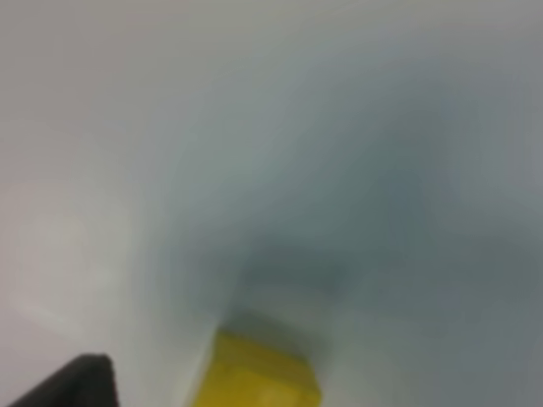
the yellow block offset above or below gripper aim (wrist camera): Down 48 mm
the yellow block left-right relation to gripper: Left
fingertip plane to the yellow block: 58 mm
